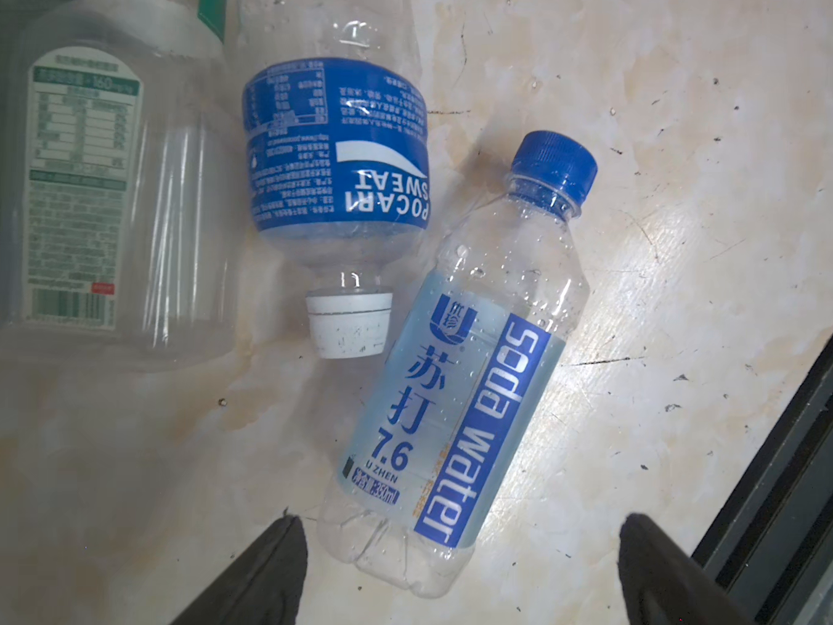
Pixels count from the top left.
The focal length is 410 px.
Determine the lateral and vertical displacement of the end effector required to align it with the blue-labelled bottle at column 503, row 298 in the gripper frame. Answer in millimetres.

The alignment correction needed for the blue-labelled bottle at column 503, row 298 in the tool frame is 16 millimetres to the right and 29 millimetres up.

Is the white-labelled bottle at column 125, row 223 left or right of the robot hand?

I'm going with left.

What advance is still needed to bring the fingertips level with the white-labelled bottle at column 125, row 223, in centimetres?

Approximately 6.0 centimetres.

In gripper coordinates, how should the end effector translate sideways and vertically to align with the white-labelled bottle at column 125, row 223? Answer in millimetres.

Move 98 millimetres to the left and 54 millimetres up.

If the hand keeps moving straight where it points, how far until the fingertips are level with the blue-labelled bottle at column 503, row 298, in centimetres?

6.3 centimetres ahead.

